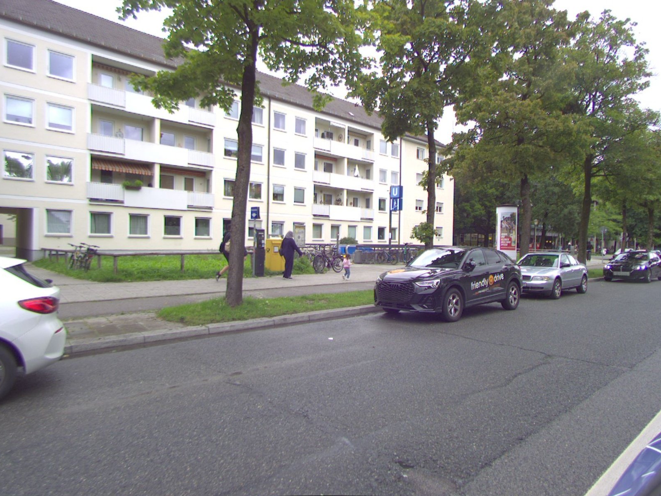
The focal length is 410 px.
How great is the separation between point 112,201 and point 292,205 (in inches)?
554

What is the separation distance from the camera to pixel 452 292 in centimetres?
837

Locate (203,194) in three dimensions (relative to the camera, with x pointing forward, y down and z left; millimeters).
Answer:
(29513, -3743, 9195)

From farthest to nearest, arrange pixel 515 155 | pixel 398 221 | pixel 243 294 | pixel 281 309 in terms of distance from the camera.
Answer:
pixel 398 221 > pixel 515 155 > pixel 243 294 > pixel 281 309

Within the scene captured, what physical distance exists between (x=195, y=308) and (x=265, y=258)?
311 inches

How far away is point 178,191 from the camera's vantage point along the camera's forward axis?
1113 inches

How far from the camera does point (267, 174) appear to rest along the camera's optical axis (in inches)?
1311

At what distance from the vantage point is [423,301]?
826 cm

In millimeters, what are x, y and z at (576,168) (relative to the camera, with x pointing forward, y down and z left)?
(24207, -4542, -14512)

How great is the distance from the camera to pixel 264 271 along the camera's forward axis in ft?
49.3

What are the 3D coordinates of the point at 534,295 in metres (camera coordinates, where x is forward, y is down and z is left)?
(13.15, 1.45, -6.53)

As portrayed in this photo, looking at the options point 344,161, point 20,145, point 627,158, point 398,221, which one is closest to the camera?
point 627,158

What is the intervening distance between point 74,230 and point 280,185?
1528 centimetres

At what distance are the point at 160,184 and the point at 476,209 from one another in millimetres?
40217

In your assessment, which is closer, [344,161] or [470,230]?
[344,161]

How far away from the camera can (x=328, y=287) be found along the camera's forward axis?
1257 centimetres

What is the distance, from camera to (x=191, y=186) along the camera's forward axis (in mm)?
30423

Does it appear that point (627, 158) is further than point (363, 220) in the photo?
No

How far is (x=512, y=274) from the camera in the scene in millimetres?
10104

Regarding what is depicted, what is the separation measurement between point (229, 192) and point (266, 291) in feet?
70.3

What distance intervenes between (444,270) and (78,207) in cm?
2375

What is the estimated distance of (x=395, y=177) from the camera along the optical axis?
1767 inches

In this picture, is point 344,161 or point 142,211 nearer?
point 142,211
